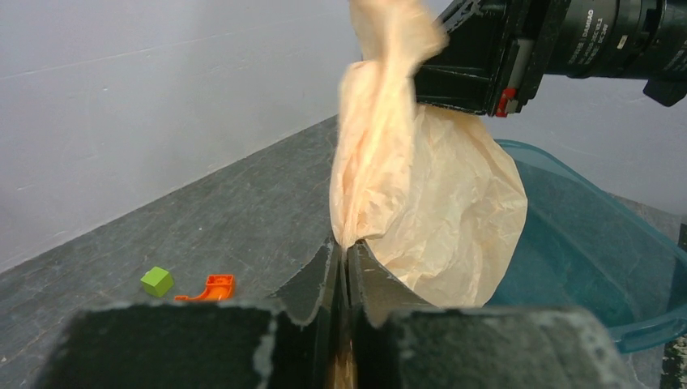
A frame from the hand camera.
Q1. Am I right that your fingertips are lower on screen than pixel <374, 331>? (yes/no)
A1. No

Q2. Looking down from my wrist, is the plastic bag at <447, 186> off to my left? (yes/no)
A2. No

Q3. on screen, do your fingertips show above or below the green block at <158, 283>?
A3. Above

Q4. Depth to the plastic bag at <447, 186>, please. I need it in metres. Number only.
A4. 0.218

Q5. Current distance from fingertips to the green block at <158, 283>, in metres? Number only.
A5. 0.379

